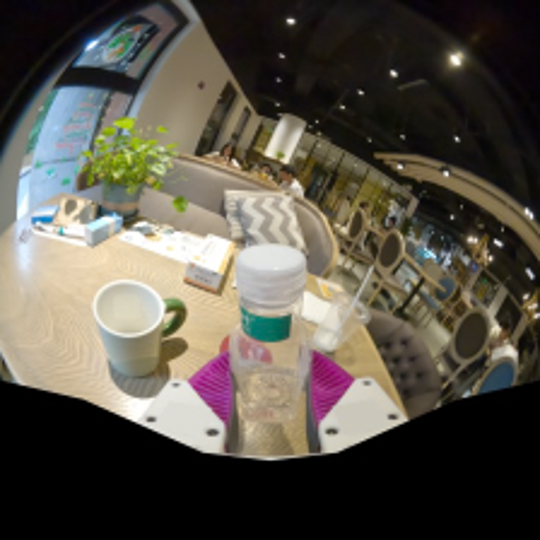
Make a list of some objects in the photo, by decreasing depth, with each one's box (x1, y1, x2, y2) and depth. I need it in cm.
green potted plant: [400, 217, 412, 236]; 565.3 cm
round back chair: [405, 239, 417, 258]; 543.7 cm
round back chair: [422, 258, 444, 294]; 316.5 cm
round back chair: [347, 210, 366, 239]; 276.6 cm
round back chair: [376, 229, 405, 277]; 214.8 cm
gray sofa: [77, 157, 338, 277]; 136.9 cm
chevron pillow: [224, 190, 284, 243]; 134.3 cm
chevron pillow: [239, 195, 309, 256]; 126.4 cm
gray tufted chair: [366, 309, 441, 419]; 67.8 cm
white cardboard box: [183, 234, 234, 292]; 40.0 cm
green potted plant: [80, 118, 188, 219]; 36.7 cm
clear cup with straw: [311, 270, 371, 354]; 36.0 cm
light blue box: [84, 215, 123, 246]; 35.6 cm
white mug: [94, 280, 188, 376]; 22.4 cm

